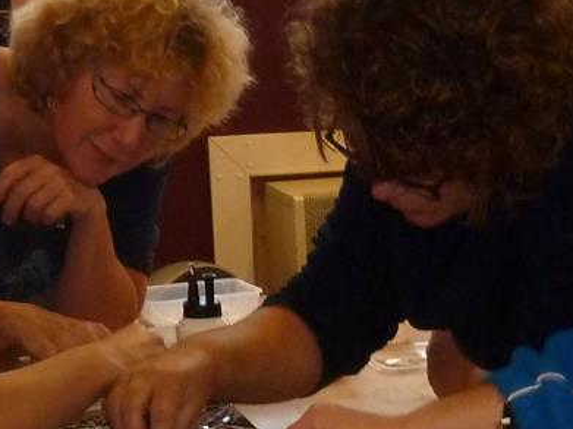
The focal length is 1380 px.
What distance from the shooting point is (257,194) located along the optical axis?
3511mm

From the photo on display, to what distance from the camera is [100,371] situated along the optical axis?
5.51 ft

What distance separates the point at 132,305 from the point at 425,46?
95 cm

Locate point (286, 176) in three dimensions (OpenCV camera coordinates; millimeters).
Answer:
(1, -96, 3499)

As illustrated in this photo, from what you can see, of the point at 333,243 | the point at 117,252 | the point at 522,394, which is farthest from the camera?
the point at 117,252

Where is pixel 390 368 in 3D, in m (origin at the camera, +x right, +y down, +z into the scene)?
(0.15, 0.22, 1.97)

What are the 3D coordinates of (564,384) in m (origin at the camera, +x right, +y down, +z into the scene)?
(0.30, 0.18, 1.47)

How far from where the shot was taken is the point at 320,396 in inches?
72.9

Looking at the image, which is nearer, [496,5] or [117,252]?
[496,5]

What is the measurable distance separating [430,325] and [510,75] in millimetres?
430

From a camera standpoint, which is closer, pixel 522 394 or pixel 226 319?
pixel 522 394

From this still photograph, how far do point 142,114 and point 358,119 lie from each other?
68 cm

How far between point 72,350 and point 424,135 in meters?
0.52

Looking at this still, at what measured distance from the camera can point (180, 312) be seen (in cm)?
224

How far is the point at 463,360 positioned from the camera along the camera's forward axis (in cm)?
186

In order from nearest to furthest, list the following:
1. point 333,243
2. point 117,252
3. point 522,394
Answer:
point 522,394 → point 333,243 → point 117,252

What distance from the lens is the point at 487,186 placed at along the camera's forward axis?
65.0 inches

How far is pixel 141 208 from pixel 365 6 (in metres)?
1.00

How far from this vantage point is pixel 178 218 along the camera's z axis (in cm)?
348

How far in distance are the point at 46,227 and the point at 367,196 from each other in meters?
0.69

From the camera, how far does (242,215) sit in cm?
349

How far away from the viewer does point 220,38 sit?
2.30 meters
